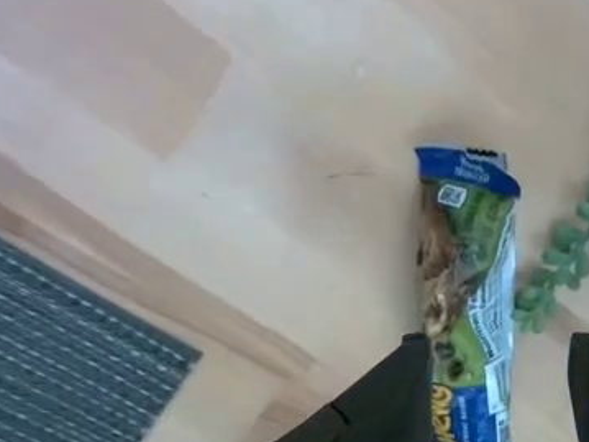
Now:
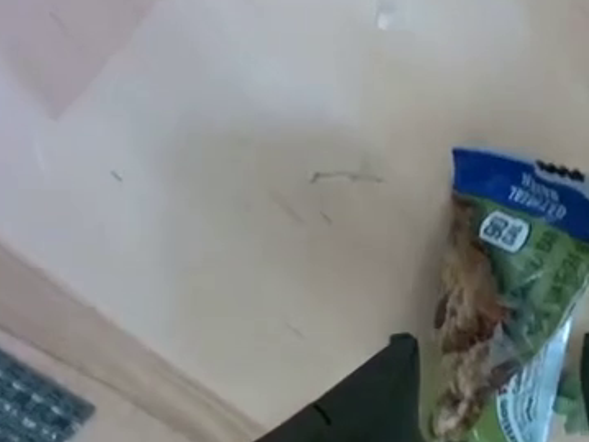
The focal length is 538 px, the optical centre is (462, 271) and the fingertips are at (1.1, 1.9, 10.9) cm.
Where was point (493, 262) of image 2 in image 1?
[448, 216]
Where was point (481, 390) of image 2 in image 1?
[454, 303]
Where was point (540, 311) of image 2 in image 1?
[481, 243]
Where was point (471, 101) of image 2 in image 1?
[423, 116]
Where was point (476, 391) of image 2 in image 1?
[450, 304]
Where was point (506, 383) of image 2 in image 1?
[472, 298]
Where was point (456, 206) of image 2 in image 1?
[422, 184]
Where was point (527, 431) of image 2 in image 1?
[495, 334]
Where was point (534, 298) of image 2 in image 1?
[475, 234]
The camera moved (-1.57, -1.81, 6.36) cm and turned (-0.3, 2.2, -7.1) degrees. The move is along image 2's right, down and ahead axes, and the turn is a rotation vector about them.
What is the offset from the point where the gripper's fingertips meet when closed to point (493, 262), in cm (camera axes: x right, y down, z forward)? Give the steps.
Same point in image 1: (448, 216)
Lens distortion: small
Without the rotation = (448, 216) rotated by (0.3, -2.2, 7.1) degrees = (434, 210)
Parallax in x = 434 - 493 = -59 px
Pixels from centre = 434 - 462 = -28 px
Depth = (focal length · move right - pixels from centre · move ahead) / parallax = (538 · (-1.57) - (-28) · 6.36) / (-59) = (-844.66 - (-178.08)) / (-59) = -666.58 / (-59) = 11.3 cm
Right of the camera = (x - centre x) · depth / focal length = (493 - 462) · 11.3 / 538 = 0.7 cm
Down from the camera = (y - centre y) · depth / focal length = (262 - 271) · 11.3 / 538 = -0.2 cm
Offset = (right, down, depth) - fingertips = (0.7, -0.2, 11.3) - (1.1, 1.9, 10.9) = (-0.4, -2.1, 0.4) cm
Between the fingers? maybe
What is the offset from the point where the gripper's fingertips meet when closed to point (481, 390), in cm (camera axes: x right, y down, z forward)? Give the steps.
Same point in image 1: (454, 303)
Lens distortion: small
Without the rotation = (454, 303) rotated by (0.3, -2.2, 7.1) degrees = (430, 298)
Parallax in y = 298 - 390 = -92 px
Pixels from centre = 298 - 271 = 27 px
Depth = (focal length · move down - pixels from centre · move ahead) / parallax = (538 · (-1.81) - 27 · 6.36) / (-92) = (-973.78 - 171.72) / (-92) = -1145.5 / (-92) = 12.5 cm
Right of the camera = (x - centre x) · depth / focal length = (481 - 462) · 12.5 / 538 = 0.4 cm
Down from the camera = (y - centre y) · depth / focal length = (390 - 271) · 12.5 / 538 = 2.8 cm
Offset = (right, down, depth) - fingertips = (0.4, 2.8, 12.5) - (1.1, 1.9, 10.9) = (-0.7, 0.9, 1.6) cm
Between the fingers? maybe
